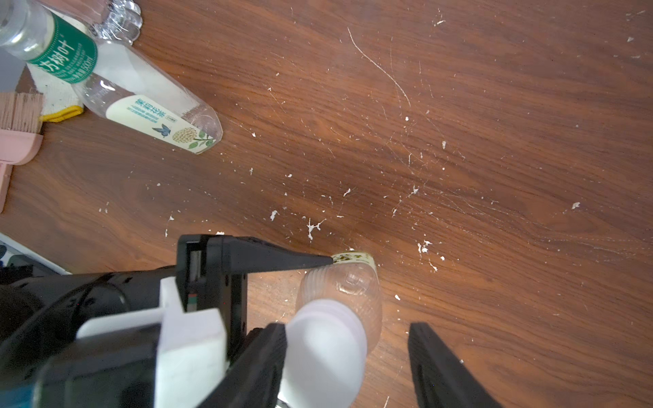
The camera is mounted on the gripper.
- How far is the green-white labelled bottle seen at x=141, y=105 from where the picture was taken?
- It's roughly 23.2 centimetres from the lens.
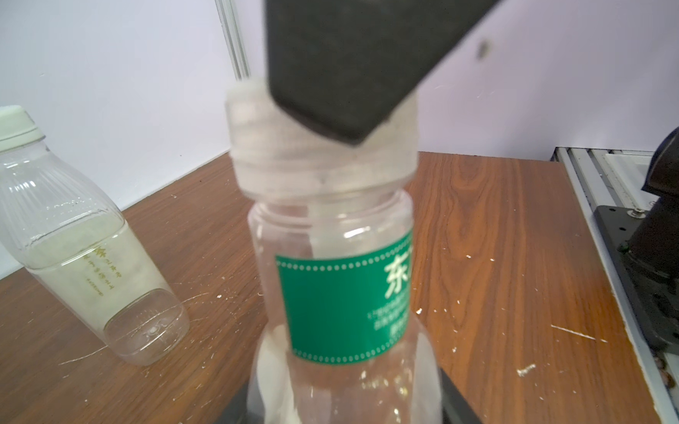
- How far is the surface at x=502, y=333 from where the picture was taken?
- It's roughly 22.7 centimetres from the lens.
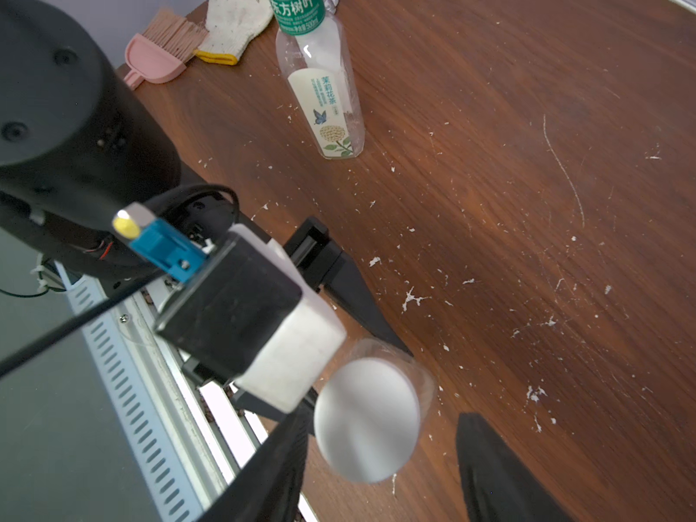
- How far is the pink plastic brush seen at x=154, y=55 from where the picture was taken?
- It's roughly 48.4 centimetres from the lens.
